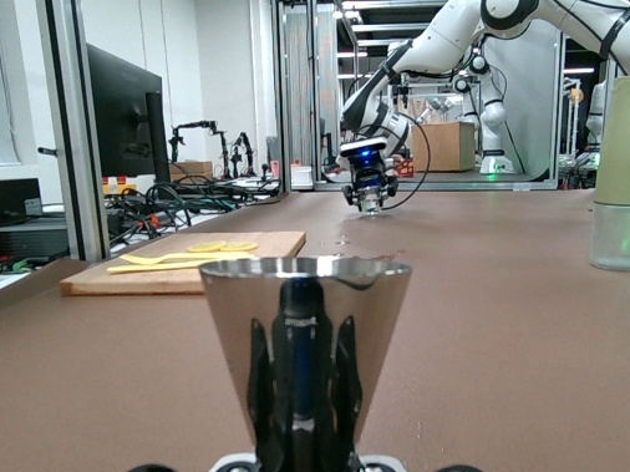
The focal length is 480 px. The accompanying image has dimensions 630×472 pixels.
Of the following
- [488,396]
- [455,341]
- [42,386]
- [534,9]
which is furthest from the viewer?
[534,9]

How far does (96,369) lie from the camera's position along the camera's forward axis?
0.364m

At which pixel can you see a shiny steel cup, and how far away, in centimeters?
[306,324], 9.9 centimeters

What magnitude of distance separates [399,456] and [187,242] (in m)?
0.612

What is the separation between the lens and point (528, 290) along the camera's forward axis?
0.512 metres

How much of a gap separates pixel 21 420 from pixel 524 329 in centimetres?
37.4

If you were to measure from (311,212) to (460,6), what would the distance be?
0.581 m

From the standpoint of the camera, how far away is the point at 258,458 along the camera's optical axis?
10.9 centimetres

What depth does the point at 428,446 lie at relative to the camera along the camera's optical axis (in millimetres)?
247

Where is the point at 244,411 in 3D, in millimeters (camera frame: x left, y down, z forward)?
(16, 40, 108)

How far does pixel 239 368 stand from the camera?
4.15 inches

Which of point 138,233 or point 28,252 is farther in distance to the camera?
point 138,233

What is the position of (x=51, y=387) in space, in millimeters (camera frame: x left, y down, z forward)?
(180, 104, 335)

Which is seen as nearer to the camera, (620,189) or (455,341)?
(455,341)

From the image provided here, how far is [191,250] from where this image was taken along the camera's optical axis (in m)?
0.692

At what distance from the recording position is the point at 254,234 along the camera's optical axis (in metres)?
0.835

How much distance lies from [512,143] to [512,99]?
12.18 inches

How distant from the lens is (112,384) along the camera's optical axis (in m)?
0.337
